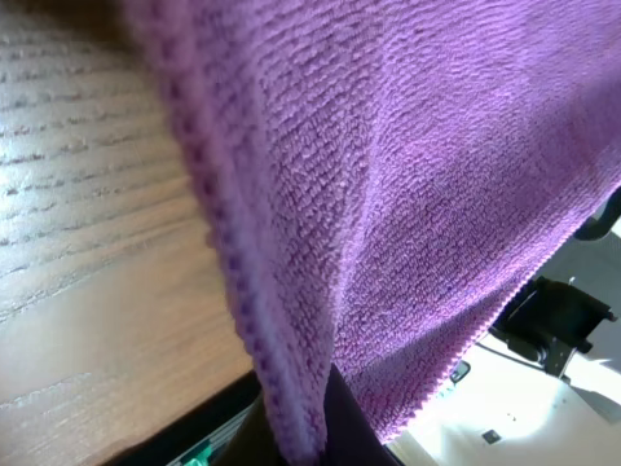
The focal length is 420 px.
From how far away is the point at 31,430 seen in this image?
0.547ft

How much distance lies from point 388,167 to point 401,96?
0.023 meters

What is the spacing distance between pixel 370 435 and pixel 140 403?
0.650 feet

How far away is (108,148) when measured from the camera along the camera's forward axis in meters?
0.100

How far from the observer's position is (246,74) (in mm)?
97

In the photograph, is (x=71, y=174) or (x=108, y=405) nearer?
(x=71, y=174)

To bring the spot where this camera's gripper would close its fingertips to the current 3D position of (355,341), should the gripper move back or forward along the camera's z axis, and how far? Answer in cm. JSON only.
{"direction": "forward", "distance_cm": 4.1}

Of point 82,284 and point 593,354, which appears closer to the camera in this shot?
point 82,284

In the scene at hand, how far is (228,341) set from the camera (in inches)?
9.66

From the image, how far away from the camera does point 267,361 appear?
8.1cm

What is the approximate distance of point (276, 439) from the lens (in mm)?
61

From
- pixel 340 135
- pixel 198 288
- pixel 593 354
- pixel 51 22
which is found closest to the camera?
pixel 51 22

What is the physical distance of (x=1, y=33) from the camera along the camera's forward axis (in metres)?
0.069

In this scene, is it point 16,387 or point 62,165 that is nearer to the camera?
point 62,165

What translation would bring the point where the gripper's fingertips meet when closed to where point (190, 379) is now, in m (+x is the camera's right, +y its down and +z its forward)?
(-0.068, 0.053, 0.152)

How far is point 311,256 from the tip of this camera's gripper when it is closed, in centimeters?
3.4

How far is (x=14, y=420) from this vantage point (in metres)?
0.154

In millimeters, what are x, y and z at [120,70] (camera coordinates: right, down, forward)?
(-40, -35, 88)

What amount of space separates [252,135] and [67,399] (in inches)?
5.63

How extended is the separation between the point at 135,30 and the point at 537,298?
0.468 metres

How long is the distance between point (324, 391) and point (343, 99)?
78 millimetres

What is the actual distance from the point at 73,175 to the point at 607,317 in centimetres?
49.0

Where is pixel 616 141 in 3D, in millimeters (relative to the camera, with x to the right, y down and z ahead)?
(158, -47, 219)

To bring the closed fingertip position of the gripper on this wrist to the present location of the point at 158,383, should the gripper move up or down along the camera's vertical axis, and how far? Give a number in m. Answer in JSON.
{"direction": "down", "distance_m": 0.046}

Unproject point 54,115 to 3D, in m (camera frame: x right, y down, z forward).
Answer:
(-0.053, -0.024, 0.085)

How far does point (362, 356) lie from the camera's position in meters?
0.138

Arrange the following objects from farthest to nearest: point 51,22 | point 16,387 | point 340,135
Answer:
point 16,387
point 340,135
point 51,22
